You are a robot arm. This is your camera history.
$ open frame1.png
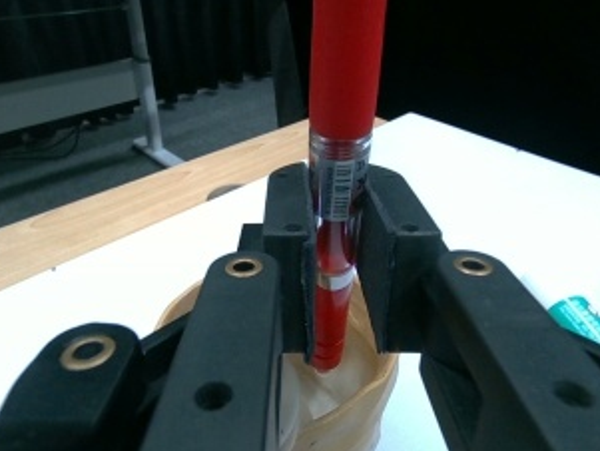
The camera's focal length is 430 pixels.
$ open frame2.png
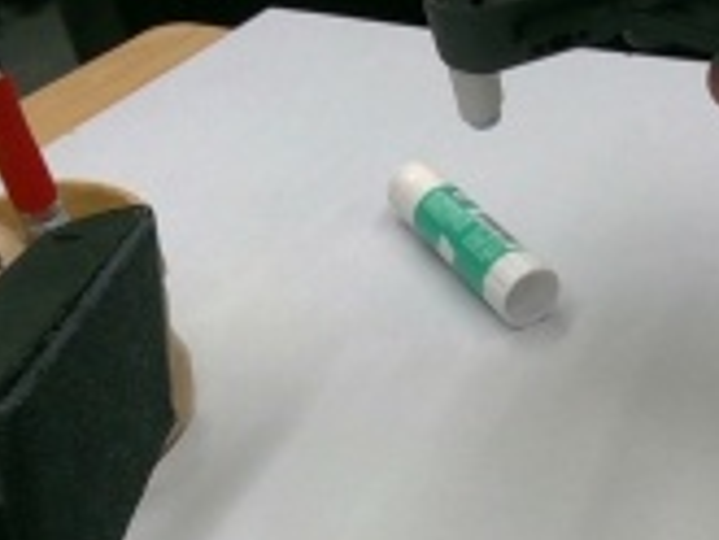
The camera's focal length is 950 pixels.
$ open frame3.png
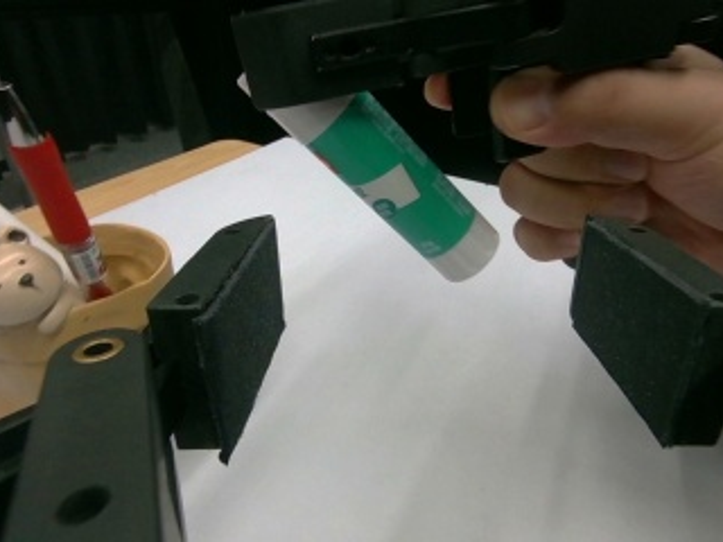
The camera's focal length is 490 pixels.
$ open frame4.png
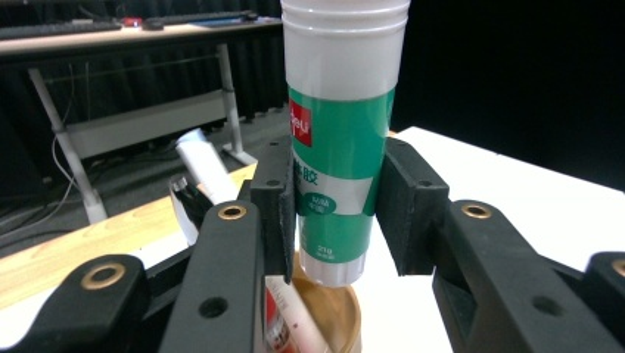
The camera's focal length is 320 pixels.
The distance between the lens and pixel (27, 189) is 53 inches.
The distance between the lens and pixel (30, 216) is 56 inches.
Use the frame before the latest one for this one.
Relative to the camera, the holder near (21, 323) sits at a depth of 7 inches.
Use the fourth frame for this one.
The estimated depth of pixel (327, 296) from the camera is 6 inches.
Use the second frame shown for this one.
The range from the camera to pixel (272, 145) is 20 inches.
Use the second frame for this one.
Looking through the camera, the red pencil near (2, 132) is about 9 inches away.
